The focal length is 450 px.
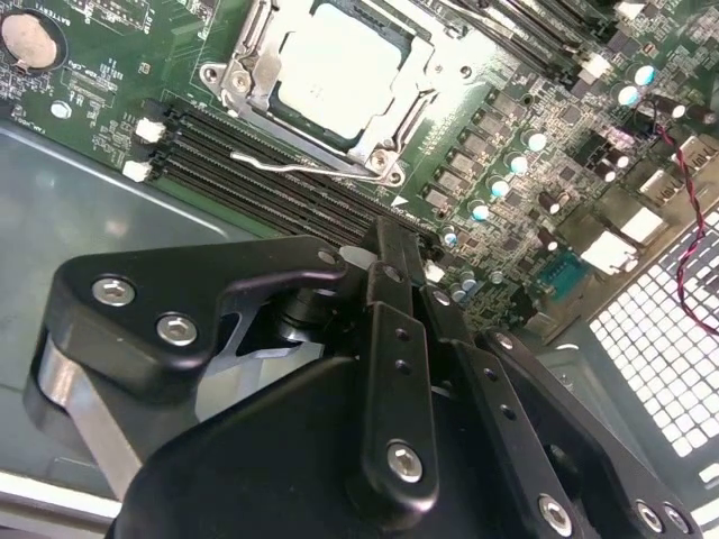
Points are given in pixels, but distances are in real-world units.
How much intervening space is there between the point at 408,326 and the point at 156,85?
167mm

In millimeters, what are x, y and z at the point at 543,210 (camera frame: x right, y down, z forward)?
(97, -30, 232)

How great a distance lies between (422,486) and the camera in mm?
61

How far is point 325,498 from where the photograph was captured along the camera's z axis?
6.1 centimetres

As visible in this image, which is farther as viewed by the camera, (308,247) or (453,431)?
(308,247)

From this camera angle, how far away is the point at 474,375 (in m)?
0.090

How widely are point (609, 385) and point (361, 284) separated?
0.149m

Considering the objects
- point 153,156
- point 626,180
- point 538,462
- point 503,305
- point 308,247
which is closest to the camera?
point 538,462

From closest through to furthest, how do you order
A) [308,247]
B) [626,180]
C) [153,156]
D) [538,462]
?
1. [538,462]
2. [308,247]
3. [153,156]
4. [626,180]

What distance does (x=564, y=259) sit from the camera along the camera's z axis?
244 mm

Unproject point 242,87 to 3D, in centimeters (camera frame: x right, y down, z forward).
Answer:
(-5.0, -7.7, 19.0)

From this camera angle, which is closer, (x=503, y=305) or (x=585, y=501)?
(x=585, y=501)

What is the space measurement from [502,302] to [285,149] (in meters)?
0.153

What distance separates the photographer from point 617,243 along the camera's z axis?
8.24 inches

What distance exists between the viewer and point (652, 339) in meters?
0.192

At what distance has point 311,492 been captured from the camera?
2.39 inches

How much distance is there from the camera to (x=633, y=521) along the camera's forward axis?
0.075 metres

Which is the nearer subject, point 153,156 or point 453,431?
point 453,431

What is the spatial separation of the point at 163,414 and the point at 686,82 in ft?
0.806

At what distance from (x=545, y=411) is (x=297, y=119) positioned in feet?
0.511

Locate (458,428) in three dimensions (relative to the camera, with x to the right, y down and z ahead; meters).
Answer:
(0.019, 0.030, 0.084)

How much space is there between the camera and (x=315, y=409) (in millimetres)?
74
